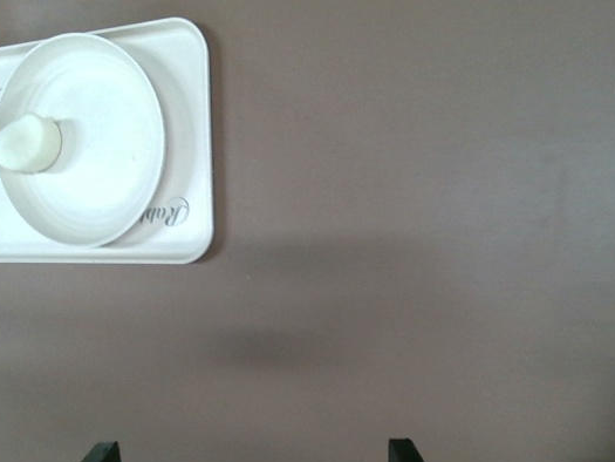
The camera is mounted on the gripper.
can u tell if the plate located at (77, 79) is left or right of gripper
Tell me briefly. -> Looks like left.
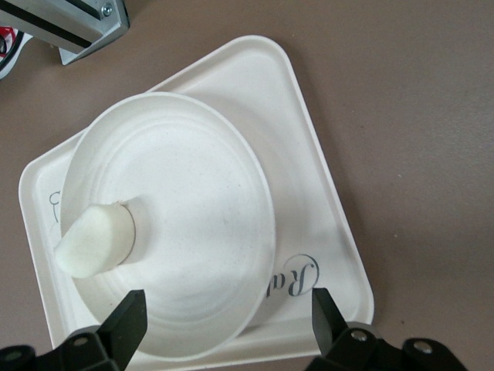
can u tell if the plate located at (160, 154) is left or right of gripper
Tell me briefly. -> Looks like left.
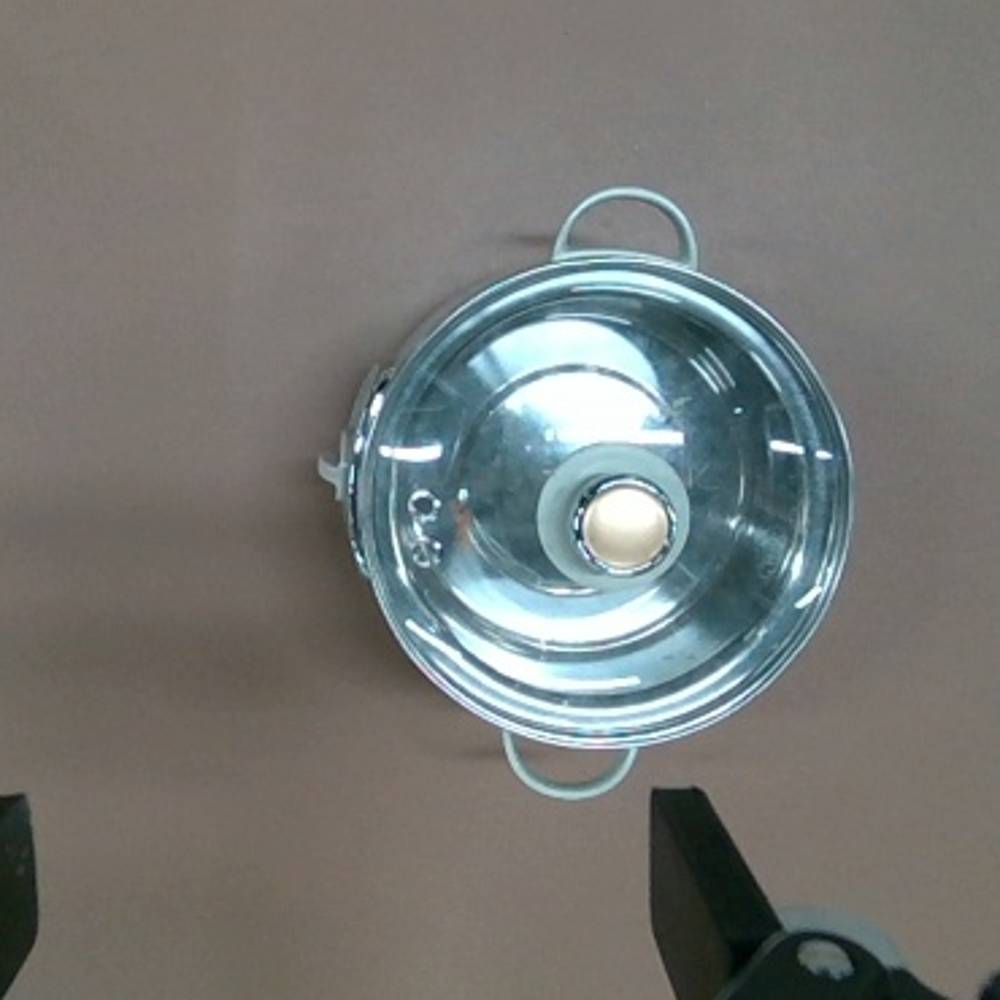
can u tell if the steel pot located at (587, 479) is left or right of gripper
Tell me briefly. -> Looks like right.
